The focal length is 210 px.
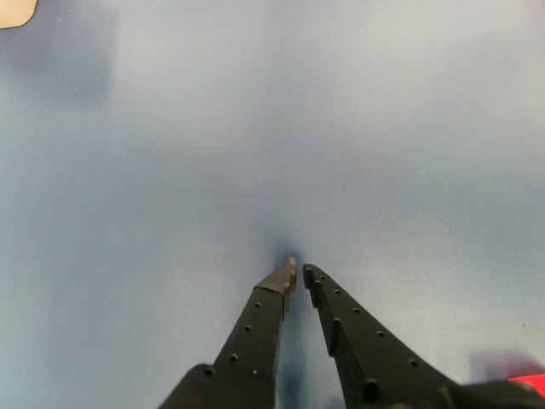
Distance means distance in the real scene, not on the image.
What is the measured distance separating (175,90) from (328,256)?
143mm

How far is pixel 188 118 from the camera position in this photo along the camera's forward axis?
0.445ft

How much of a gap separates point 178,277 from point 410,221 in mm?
140

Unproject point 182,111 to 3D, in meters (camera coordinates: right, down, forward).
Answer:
(-0.055, -0.061, 0.136)

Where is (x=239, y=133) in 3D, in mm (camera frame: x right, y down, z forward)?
(-17, -45, 133)

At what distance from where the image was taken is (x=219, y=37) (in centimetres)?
14.0

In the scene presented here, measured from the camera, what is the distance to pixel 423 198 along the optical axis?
122 mm

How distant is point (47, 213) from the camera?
13.5 centimetres

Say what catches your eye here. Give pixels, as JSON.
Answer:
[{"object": "box", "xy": [13, 9]}, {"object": "cube", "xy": [538, 382]}]

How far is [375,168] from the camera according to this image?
126 mm

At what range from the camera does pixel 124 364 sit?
0.402 ft

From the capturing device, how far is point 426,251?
119 mm

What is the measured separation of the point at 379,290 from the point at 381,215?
0.04 m

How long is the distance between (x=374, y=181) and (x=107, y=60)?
194 mm

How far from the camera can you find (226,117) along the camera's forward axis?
0.441 feet
